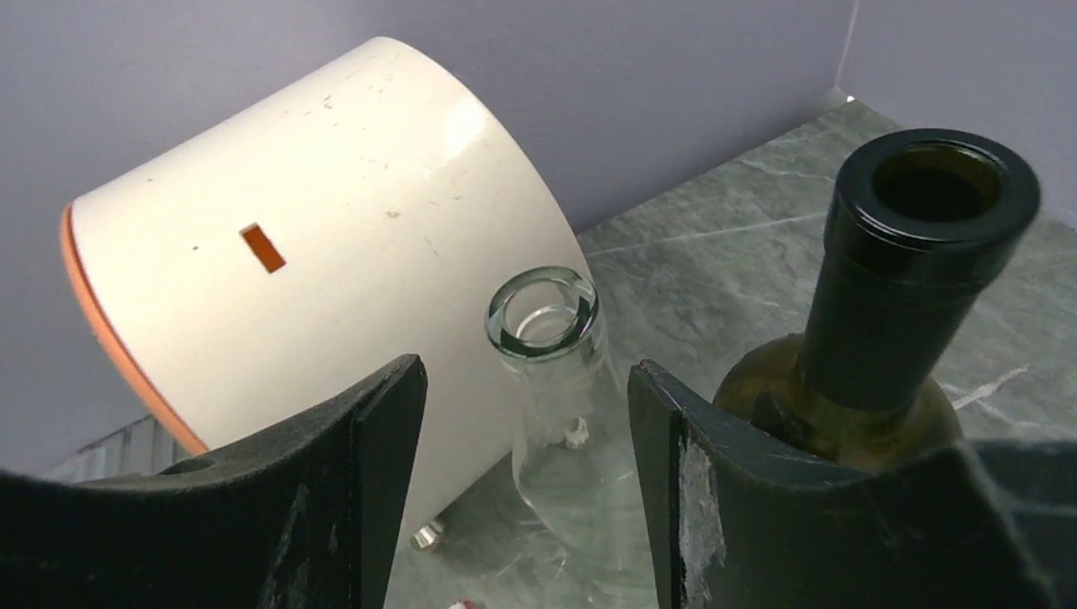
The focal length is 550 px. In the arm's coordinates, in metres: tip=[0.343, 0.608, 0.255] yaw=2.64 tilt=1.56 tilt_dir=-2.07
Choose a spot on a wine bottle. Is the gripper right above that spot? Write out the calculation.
Wine bottle: at (917, 286)
Going straight down, the gripper lands at: (527, 371)
Error right in the picture ≈ 0.079 m
Error up in the picture ≈ -0.019 m (measured parallel to the ground, though from here the point appears above the landing spot)
Picture right, in the arm's axes = (cos(yaw), sin(yaw)) = (cos(2.64), sin(2.64)) = (-0.877, 0.481)
Picture up, in the arm's axes = (-sin(yaw), cos(yaw)) = (-0.481, -0.877)
Move = error right * picture right + error up * picture up = 0.079 * (-0.877, 0.481) + (-0.019) * (-0.481, -0.877) = (-0.060, 0.055) m
Goal = tip + move = (0.343, 0.608) + (-0.060, 0.055) = (0.283, 0.663) m
Distance to move = sqrt((-0.060)^2 + 0.055^2) = 0.081 m
Lined up (within 0.02 m)? 0.081 >= 0.02, so no
